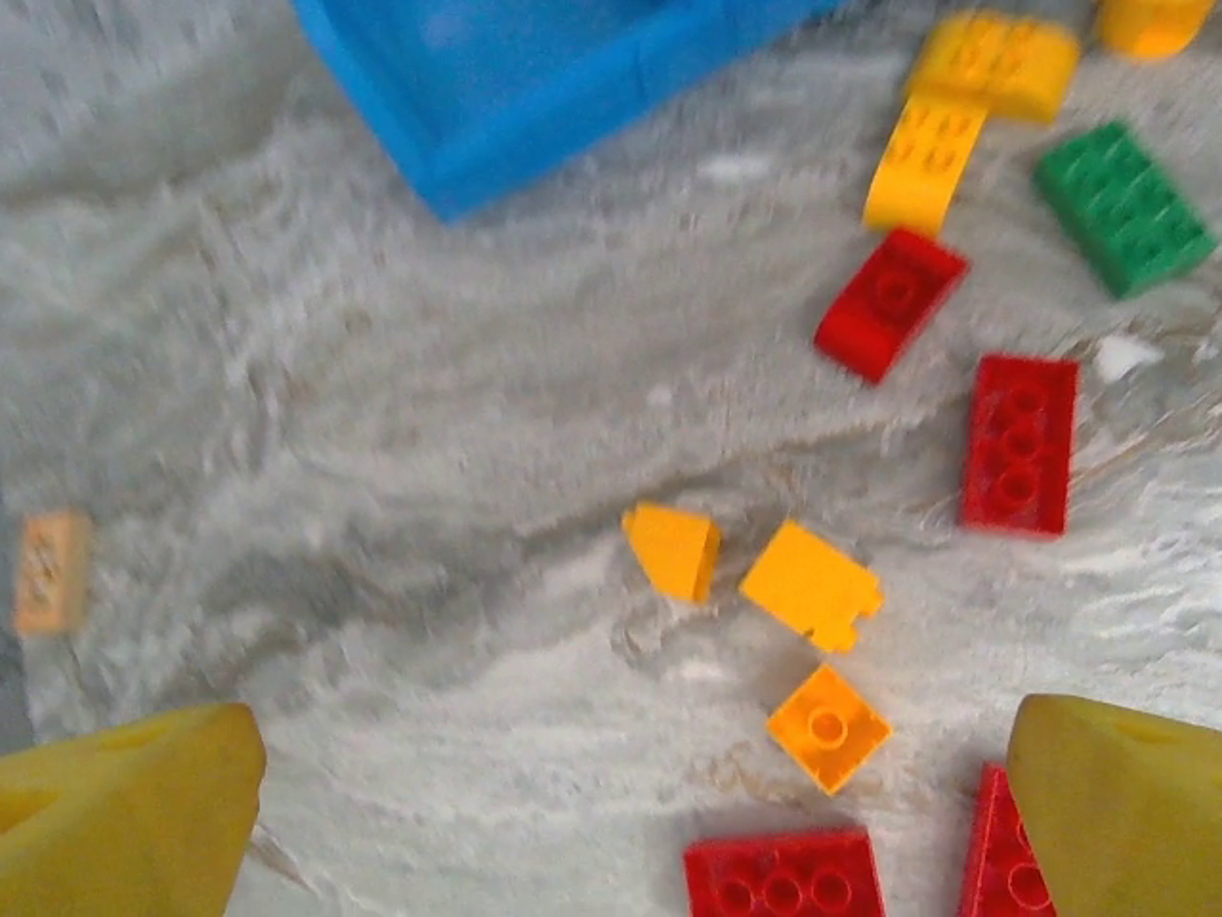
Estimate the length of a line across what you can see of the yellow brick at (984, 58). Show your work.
Real size: about 6.0 cm
Edges: (926, 45), (1071, 79)
Size in pixels = sqrt((1071 - 926)^2 + (79 - 45)^2) = 149 px
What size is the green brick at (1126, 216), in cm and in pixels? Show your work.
Real size: about 6.5 cm
Edges: (1071, 140), (1171, 277)
Size in pixels = sqrt((1171 - 1071)^2 + (277 - 140)^2) = 170 px
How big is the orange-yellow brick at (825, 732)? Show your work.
Real size: about 3.2 cm
Edges: (796, 762), (861, 697)
Size in pixels = sqrt((861 - 796)^2 + (762 - 697)^2) = 92 px
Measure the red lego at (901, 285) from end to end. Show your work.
Real size: about 5.8 cm
Edges: (841, 362), (935, 243)
Size in pixels = sqrt((935 - 841)^2 + (362 - 243)^2) = 152 px
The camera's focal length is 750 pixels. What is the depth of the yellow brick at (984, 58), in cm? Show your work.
Distance = focal length * real size / size in pixels = 750 * 6.0 / 149 = 30.2 cm
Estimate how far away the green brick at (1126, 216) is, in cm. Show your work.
Distance = focal length * real size / size in pixels = 750 * 6.5 / 170 = 28.7 cm
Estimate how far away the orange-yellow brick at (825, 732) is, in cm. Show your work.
Distance = focal length * real size / size in pixels = 750 * 3.2 / 92 = 26.1 cm
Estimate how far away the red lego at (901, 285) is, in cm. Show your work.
Distance = focal length * real size / size in pixels = 750 * 5.8 / 152 = 28.6 cm
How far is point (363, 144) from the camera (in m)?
0.41
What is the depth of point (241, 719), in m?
0.09
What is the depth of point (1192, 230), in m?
0.27
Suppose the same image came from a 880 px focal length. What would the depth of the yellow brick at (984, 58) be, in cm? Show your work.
Distance = focal length * real size / size in pixels = 880 * 6.0 / 149 = 35.4 cm
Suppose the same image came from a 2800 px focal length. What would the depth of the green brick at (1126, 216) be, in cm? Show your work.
Distance = focal length * real size / size in pixels = 2800 * 6.5 / 170 = 107.1 cm
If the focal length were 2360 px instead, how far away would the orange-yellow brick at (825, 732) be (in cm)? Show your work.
Distance = focal length * real size / size in pixels = 2360 * 3.2 / 92 = 82.1 cm
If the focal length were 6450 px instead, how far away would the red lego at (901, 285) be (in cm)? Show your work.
Distance = focal length * real size / size in pixels = 6450 * 5.8 / 152 = 246.1 cm
